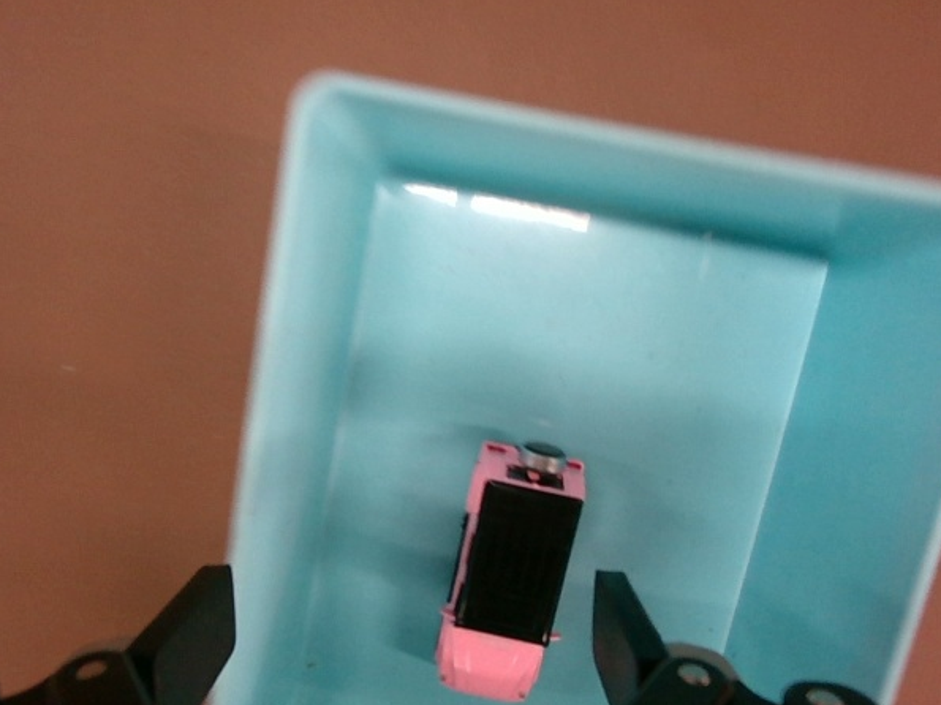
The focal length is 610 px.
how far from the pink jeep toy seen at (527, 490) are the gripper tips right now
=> 10.8 cm
